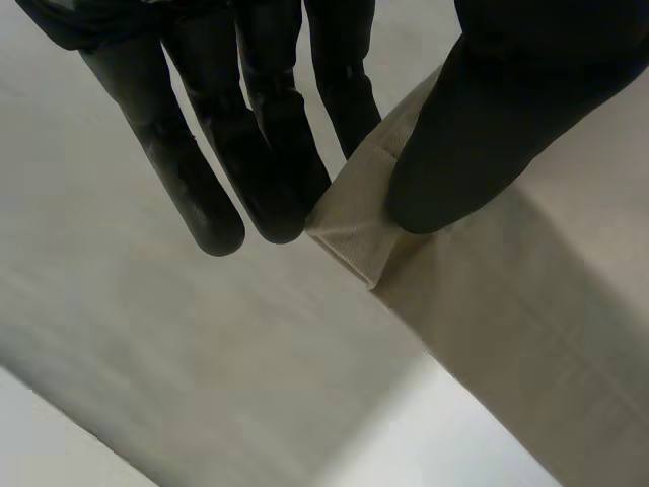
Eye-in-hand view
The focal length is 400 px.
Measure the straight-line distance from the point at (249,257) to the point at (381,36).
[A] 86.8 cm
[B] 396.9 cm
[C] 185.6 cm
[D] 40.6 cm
[D] 40.6 cm

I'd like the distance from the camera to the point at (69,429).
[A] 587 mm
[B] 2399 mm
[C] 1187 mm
[A] 587 mm

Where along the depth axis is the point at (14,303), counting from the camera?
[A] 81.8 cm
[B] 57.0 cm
[B] 57.0 cm

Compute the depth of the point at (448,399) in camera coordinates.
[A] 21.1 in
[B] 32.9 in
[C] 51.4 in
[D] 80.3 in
[A] 21.1 in

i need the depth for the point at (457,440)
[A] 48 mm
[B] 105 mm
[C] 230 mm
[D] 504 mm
[D] 504 mm

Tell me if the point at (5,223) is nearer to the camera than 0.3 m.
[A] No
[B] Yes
[A] No

